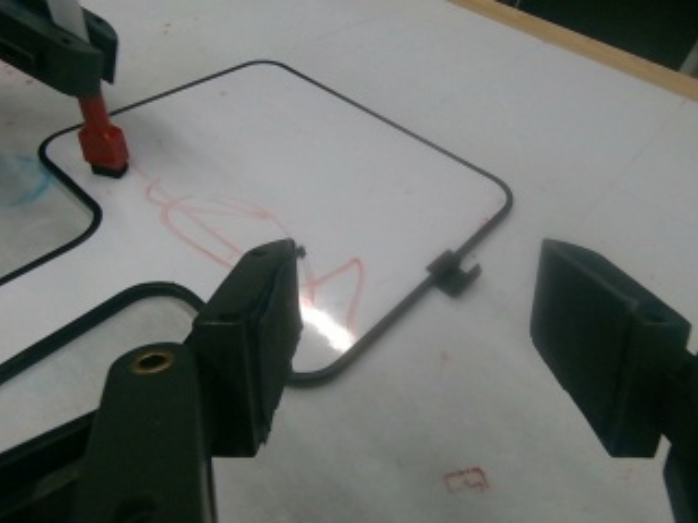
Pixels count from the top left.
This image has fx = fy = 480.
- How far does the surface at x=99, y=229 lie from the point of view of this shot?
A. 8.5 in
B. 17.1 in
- A
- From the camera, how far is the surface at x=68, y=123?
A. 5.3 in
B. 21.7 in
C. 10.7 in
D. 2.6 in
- C
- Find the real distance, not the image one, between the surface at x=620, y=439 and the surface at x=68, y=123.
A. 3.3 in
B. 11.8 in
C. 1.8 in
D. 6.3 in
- B
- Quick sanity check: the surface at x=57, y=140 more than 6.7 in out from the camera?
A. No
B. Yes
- B
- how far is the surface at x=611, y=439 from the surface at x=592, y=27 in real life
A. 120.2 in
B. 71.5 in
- B
